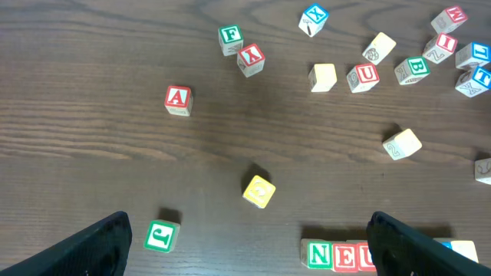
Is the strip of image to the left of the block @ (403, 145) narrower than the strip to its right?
no
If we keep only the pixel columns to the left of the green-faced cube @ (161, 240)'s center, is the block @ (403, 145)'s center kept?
no
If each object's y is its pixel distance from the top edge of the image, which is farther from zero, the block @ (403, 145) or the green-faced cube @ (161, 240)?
the green-faced cube
